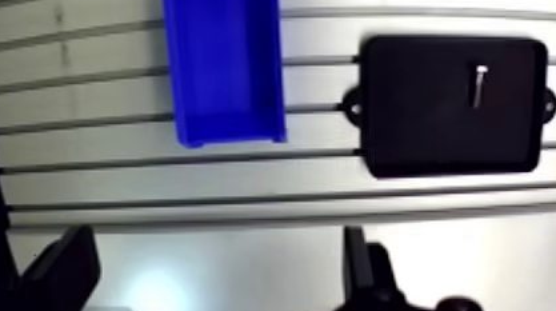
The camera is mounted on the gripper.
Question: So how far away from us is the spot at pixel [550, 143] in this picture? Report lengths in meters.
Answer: Approx. 0.538 meters

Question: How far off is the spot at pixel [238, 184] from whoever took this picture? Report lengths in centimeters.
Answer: Approx. 56.2 centimeters

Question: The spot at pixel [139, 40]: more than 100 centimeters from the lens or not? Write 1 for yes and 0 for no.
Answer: 0

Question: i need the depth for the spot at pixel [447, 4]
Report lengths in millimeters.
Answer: Approx. 493 millimeters

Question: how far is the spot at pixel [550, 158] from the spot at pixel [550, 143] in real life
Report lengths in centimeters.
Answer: Approx. 1.8 centimeters

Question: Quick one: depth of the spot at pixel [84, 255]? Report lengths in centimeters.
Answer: Approx. 16.0 centimeters

